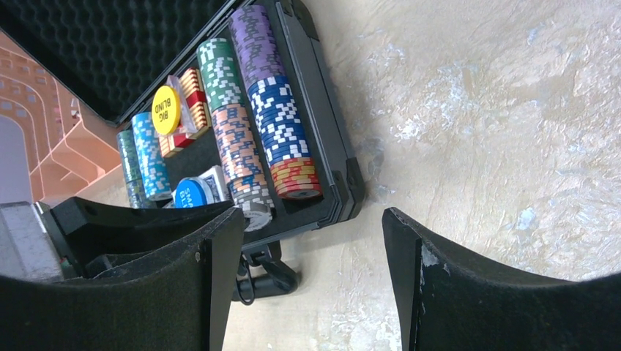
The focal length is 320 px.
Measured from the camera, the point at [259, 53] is twenty-five centimetres away.
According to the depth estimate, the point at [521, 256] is twenty-one centimetres from the camera.
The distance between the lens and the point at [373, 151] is twenty-seven centimetres.
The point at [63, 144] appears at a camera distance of fifty centimetres.
